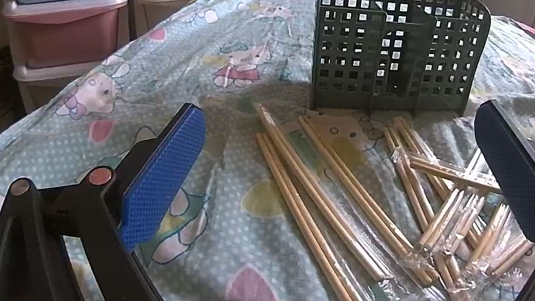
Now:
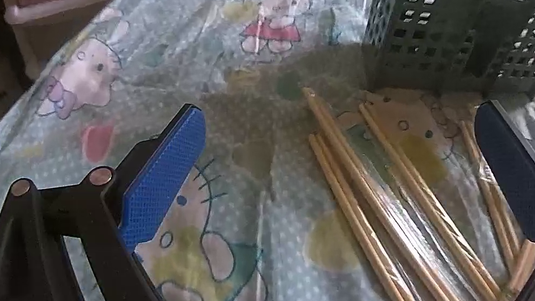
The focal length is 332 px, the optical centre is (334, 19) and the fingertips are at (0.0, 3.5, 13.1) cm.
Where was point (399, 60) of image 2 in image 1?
[329, 83]
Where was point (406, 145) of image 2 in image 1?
[334, 142]
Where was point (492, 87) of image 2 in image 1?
[417, 104]
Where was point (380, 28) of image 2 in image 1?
[314, 62]
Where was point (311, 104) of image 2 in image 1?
[260, 114]
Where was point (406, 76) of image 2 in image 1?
[338, 97]
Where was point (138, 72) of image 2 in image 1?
[135, 95]
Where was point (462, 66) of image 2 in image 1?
[384, 86]
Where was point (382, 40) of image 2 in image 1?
[314, 69]
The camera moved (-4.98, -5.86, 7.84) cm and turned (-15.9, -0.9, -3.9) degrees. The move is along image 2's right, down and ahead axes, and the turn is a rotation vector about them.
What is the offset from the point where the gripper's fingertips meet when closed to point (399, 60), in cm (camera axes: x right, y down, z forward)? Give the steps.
Match in image 1: (329, 83)
Lens distortion: small
With the camera's turn undone = (329, 83) rotated by (15.9, 0.9, 3.9) degrees = (333, -10)
Parallax in y = -10 - 60 = -70 px
Pixels from centre = -10 - 19 = -29 px
Depth = (focal length * move down - pixels from centre * move ahead) / parallax = (332 * (-5.86) - (-29) * 7.84) / (-70) = (-1945.52 - (-227.36)) / (-70) = -1718.16 / (-70) = 24.5 cm
Right of the camera ≈ 5.0 cm
Down from the camera ≈ 3.1 cm
Offset = (right, down, depth) - fingertips = (5.0, 3.1, 24.5) - (0.0, 3.5, 13.1) = (5.0, -0.4, 11.4) cm
Is that point where the fingertips would close? no
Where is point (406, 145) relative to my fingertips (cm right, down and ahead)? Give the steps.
Match in image 1: (334, 142)
Lens distortion: small
With the camera's turn undone = (334, 142) rotated by (15.9, 0.9, 3.9) degrees = (334, 45)
Parallax in y = 45 - 145 = -100 px
Pixels from centre = 45 - 19 = 26 px
Depth = (focal length * move down - pixels from centre * move ahead) / parallax = (332 * (-5.86) - 26 * 7.84) / (-100) = (-1945.52 - 203.84) / (-100) = -2149.36 / (-100) = 21.5 cm
Right of the camera ≈ 5.0 cm
Down from the camera ≈ 8.8 cm
Offset = (right, down, depth) - fingertips = (5.0, 8.8, 21.5) - (0.0, 3.5, 13.1) = (5.0, 5.3, 8.4) cm
Is that point where the fingertips would close? no
